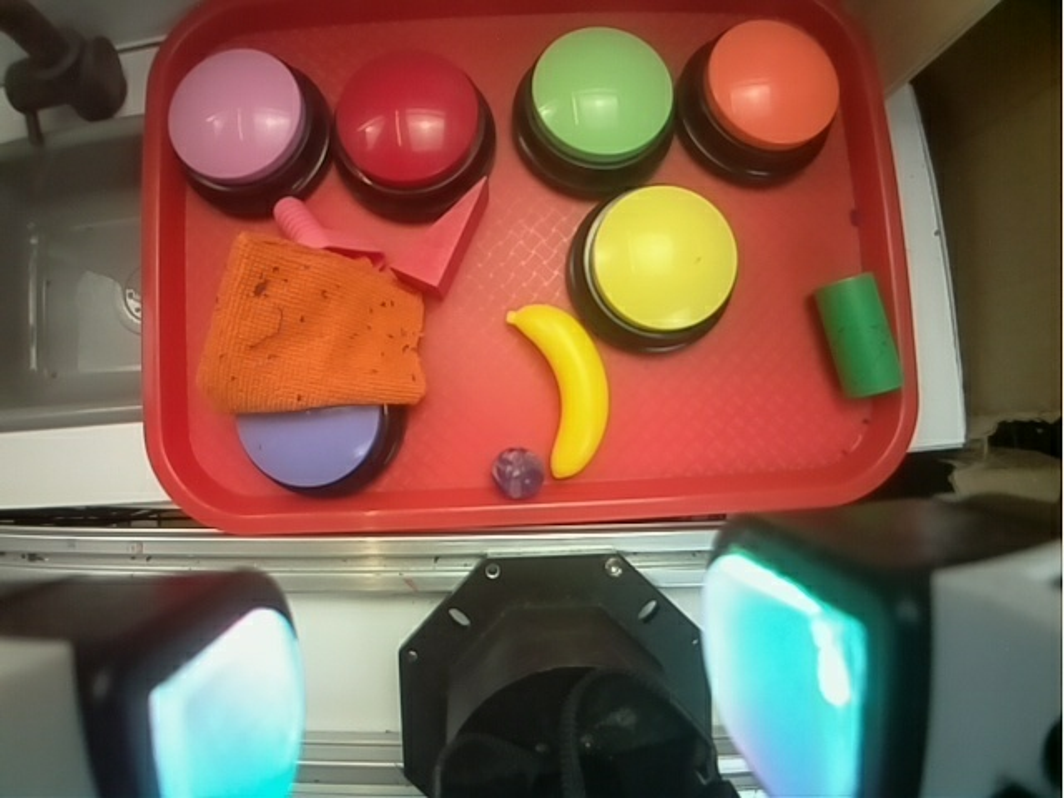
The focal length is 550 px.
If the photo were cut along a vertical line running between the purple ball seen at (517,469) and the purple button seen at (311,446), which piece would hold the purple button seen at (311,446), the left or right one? Left.
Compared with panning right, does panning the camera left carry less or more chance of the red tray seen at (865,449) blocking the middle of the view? Less.
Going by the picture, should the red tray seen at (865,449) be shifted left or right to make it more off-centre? Right.
